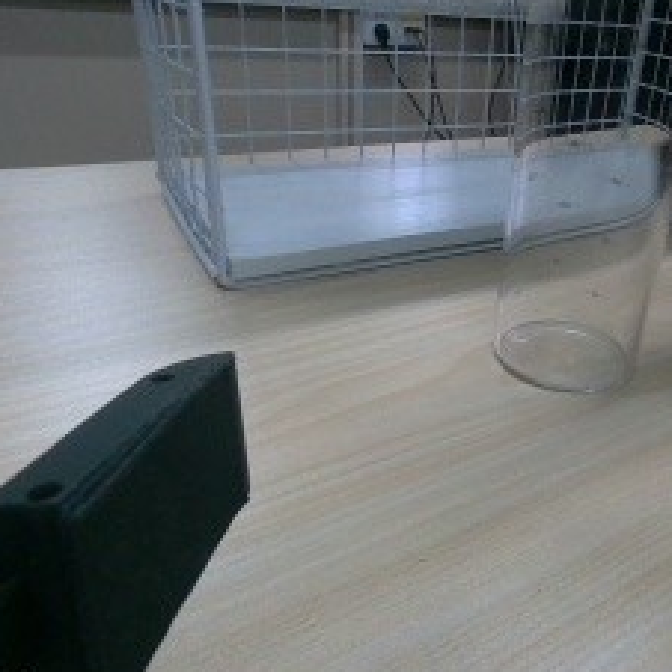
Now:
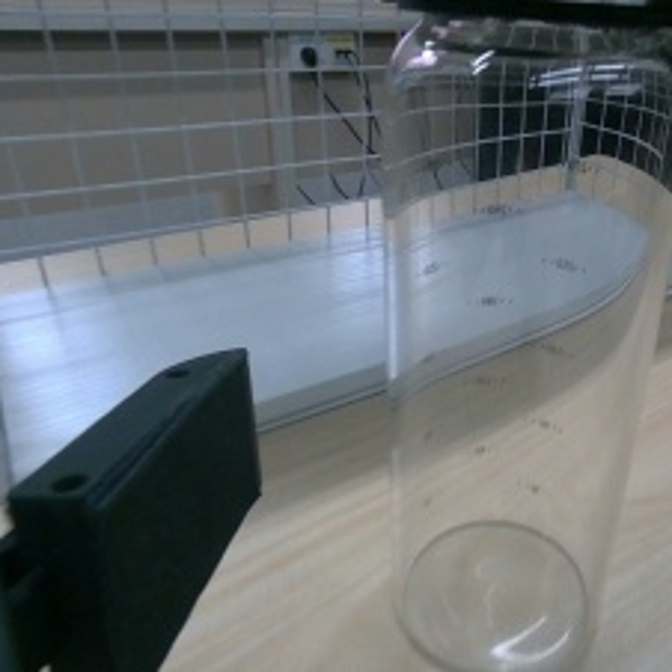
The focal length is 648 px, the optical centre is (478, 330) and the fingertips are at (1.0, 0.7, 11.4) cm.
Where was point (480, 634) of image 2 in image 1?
[555, 370]
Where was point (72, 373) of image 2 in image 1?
[243, 213]
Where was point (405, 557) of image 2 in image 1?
[500, 331]
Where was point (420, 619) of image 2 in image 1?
[514, 359]
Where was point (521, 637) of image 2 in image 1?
[583, 374]
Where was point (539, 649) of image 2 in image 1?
[595, 380]
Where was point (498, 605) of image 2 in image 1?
[566, 359]
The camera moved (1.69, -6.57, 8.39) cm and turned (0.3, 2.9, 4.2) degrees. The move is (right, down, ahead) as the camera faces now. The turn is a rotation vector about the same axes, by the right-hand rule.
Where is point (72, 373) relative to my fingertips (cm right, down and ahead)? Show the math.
In image 1: (243, 213)
Lens distortion: small
Corrected for the turn = (243, 213) rotated by (-0.3, -2.9, -4.2) degrees = (197, 233)
Parallax in y = 233 - 373 = -140 px
Pixels from centre = 233 - 330 = -97 px
Depth = (focal length * move down - pixels from centre * move ahead) / parallax = (648 * (-6.57) - (-97) * 8.39) / (-140) = (-4257.36 - (-813.83)) / (-140) = -3443.53 / (-140) = 24.6 cm
Right of the camera: about -15.6 cm
Down from the camera: about 1.6 cm
Offset = (right, down, depth) - fingertips = (-15.6, 1.6, 24.6) - (1.0, 0.7, 11.4) = (-16.6, 0.9, 13.2) cm
Would closing now pinch that exact spot? no
